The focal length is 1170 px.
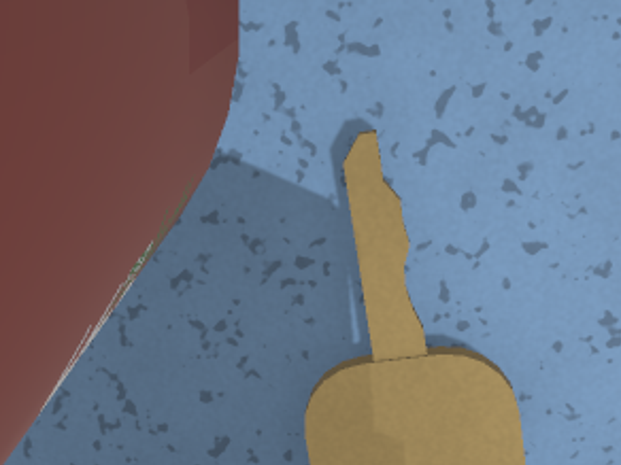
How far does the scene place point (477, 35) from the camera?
131 millimetres

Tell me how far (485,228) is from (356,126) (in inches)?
0.74

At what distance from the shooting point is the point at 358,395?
13.9 centimetres

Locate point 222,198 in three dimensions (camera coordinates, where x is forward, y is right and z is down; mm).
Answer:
(137, -10, -4)

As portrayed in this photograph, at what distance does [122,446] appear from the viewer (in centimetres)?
14.6

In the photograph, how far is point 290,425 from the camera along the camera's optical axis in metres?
0.144

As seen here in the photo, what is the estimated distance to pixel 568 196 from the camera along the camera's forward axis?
0.443 ft

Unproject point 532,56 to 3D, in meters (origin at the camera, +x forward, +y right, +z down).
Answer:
(0.132, 0.024, -0.019)

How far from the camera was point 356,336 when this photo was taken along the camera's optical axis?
0.462ft

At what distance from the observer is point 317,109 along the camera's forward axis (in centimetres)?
13.4

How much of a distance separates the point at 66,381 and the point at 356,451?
0.121 feet

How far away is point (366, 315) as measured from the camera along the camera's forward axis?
137mm
